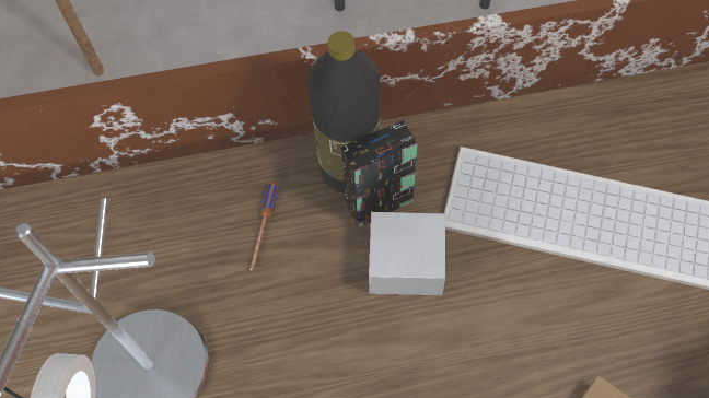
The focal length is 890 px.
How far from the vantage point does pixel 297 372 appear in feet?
3.858

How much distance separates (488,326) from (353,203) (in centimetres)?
24.5

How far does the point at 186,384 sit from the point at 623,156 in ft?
2.274

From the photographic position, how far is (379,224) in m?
1.186

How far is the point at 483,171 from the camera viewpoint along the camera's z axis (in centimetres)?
127.4

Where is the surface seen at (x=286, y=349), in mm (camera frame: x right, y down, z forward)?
(-90, 199, 1190)

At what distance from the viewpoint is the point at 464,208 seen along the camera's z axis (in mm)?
1253

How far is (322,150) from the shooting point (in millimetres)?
1198

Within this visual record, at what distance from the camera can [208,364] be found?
1.176 meters

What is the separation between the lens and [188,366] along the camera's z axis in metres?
1.169

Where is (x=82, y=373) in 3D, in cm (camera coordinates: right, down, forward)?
(-26.0, 16.7, 87.0)

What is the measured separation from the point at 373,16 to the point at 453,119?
106.8cm

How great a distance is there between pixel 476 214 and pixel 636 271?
23.3cm

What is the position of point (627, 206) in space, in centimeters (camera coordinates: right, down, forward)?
(38.5, 1.0, 124.4)

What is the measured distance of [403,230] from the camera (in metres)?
1.182

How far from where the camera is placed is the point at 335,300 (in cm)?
121.6
